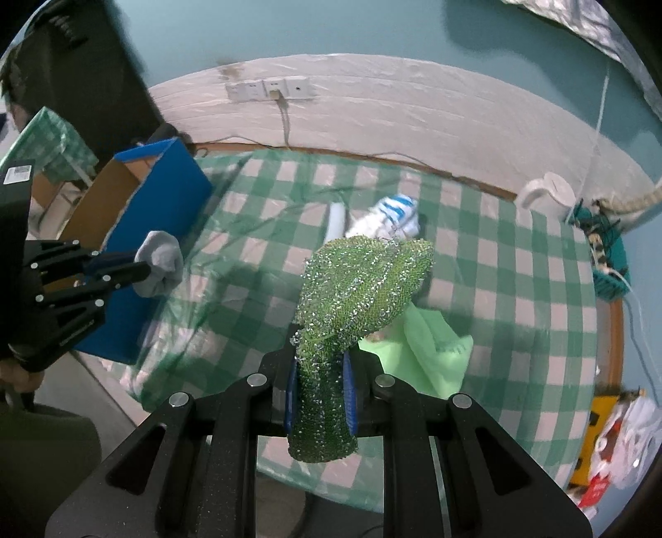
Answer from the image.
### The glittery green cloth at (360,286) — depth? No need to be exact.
about 10 cm

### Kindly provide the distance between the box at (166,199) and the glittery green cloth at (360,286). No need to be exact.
about 31 cm

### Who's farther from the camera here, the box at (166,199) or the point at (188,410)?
the box at (166,199)

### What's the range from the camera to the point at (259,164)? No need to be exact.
about 37 cm

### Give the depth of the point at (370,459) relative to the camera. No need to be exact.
about 19 cm

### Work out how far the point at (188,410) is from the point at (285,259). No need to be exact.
about 25 cm

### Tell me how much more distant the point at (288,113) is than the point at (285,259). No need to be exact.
about 46 cm

